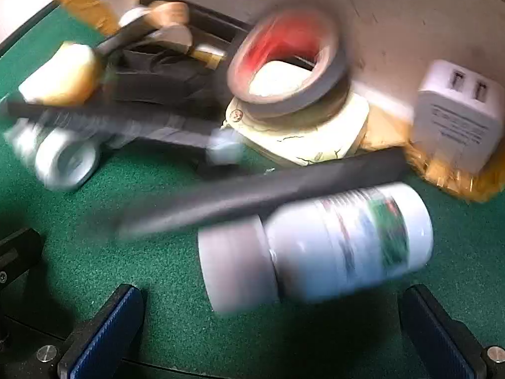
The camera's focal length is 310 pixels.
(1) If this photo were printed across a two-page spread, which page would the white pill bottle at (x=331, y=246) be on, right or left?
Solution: Right
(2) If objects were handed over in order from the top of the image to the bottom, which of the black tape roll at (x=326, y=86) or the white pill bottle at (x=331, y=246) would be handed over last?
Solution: The white pill bottle
